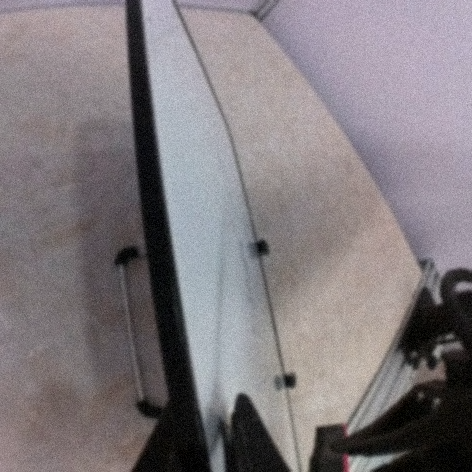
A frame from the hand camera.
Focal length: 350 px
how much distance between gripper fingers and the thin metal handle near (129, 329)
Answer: about 21.7 cm
